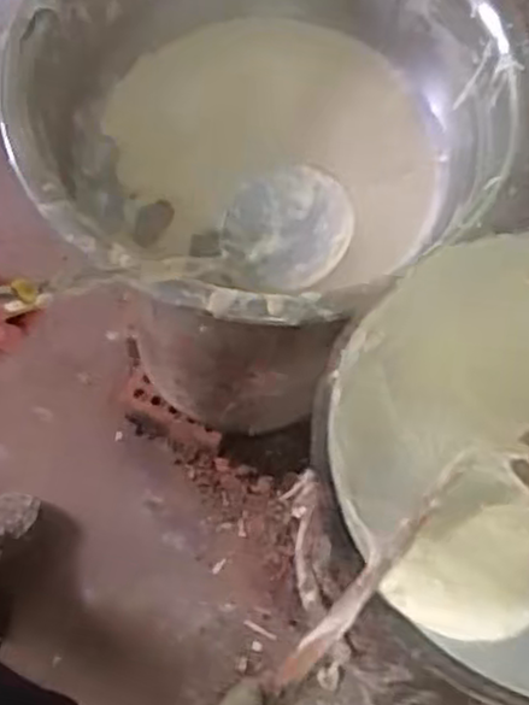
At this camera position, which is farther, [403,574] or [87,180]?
[87,180]

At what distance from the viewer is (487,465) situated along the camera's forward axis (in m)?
0.686

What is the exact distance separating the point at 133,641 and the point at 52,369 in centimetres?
50.6

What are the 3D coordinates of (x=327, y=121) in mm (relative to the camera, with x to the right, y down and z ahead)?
(80, -298, 1134)

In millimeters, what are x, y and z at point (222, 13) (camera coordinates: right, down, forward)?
(-55, -435, 1130)

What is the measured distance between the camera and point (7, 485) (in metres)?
1.506

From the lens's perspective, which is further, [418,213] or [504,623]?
[418,213]

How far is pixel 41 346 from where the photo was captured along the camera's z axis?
1.587 m

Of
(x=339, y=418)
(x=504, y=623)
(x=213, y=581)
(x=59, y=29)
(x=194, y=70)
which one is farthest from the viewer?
(x=213, y=581)

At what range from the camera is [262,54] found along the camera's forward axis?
1.140 m

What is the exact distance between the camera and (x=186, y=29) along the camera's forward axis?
113.7 cm

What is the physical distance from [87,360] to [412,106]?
784mm

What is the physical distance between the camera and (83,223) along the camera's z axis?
85.5cm

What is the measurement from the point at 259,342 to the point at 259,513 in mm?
458

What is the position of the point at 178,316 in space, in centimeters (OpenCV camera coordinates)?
(-11.2, -4.7, 113.8)

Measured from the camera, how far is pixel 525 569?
656 millimetres

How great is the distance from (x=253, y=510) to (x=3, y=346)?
103.6 cm

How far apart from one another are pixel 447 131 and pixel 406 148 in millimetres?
54

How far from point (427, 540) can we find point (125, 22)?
750mm

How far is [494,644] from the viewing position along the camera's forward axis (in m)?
0.642

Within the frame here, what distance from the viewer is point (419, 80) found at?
1.090 meters

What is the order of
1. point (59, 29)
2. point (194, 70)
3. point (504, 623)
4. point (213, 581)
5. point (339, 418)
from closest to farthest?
1. point (504, 623)
2. point (339, 418)
3. point (59, 29)
4. point (194, 70)
5. point (213, 581)
